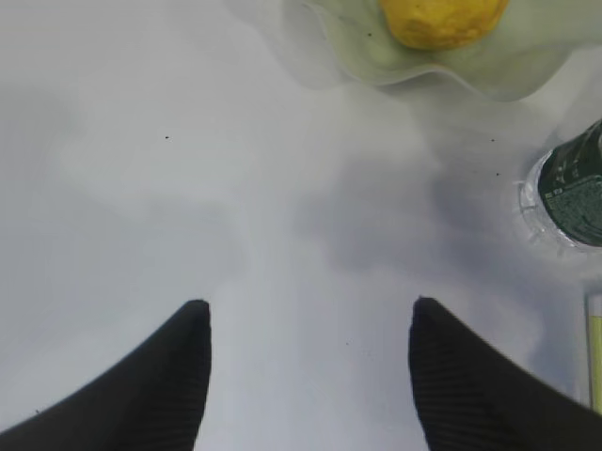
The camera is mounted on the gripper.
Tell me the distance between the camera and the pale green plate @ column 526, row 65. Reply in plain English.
Somewhere near 25 cm.
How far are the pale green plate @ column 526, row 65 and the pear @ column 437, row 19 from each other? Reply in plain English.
roughly 5 cm
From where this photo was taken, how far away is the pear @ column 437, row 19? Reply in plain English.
The camera is 25 cm from the pear @ column 437, row 19.
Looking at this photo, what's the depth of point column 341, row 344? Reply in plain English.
Estimated at 25 cm.
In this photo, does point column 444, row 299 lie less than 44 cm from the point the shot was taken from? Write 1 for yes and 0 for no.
1
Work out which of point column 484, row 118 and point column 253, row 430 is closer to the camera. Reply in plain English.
That's point column 253, row 430.
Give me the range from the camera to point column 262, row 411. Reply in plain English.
It's about 24 cm away.
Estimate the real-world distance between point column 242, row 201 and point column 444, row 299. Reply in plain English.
My estimate is 13 cm.
